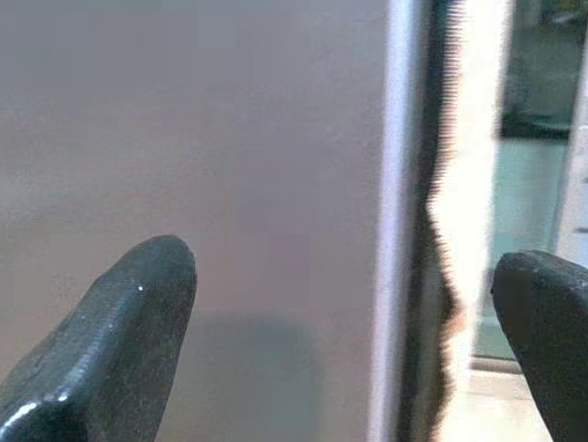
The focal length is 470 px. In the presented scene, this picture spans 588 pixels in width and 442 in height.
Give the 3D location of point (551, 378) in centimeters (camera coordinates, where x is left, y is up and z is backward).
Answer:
(-4.4, -2.7, -7.9)

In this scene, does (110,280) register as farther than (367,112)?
No

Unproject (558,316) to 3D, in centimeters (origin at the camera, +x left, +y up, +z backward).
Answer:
(-4.3, -1.5, -7.4)

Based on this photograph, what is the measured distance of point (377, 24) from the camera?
0.151m

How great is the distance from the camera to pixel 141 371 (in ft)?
0.242

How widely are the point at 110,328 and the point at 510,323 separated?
0.072 meters

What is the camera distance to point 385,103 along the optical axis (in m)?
0.159

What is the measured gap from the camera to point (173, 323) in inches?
3.19

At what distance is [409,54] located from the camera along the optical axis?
0.504ft

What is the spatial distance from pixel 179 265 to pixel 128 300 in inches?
0.76

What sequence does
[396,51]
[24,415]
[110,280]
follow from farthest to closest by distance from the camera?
[396,51] → [110,280] → [24,415]

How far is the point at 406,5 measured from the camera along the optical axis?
0.148 metres

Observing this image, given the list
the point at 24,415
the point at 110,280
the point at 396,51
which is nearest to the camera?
the point at 24,415

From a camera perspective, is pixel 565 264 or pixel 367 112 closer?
pixel 565 264

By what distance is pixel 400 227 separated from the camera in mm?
171

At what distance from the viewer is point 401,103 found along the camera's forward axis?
0.521 feet

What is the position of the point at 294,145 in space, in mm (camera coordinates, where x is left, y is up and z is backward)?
(0, 27, -167)

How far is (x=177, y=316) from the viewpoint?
0.083 metres

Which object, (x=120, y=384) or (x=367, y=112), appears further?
(x=367, y=112)

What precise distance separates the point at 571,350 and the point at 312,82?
0.117 meters

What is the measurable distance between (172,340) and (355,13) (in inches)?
4.69

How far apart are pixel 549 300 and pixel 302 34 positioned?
0.117 meters
